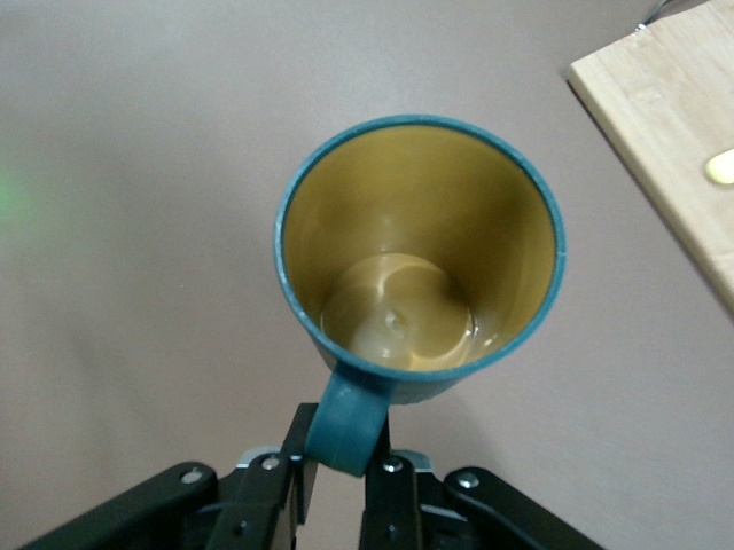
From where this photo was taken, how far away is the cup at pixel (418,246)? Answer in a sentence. The cup at pixel (418,246) appears at a camera distance of 17.7 centimeters.
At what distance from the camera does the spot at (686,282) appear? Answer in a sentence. From where the picture was taken, the spot at (686,282) is about 31.1 centimeters away.
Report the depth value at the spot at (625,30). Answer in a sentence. The spot at (625,30) sits 36.3 centimeters from the camera.
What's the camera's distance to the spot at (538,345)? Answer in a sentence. Measured from the camera, the spot at (538,345) is 31.9 centimeters away.
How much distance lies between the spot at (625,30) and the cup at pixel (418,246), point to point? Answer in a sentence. From the spot at (625,30) to the cup at pixel (418,246) it is 32.9 centimeters.
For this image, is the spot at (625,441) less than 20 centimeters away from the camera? No
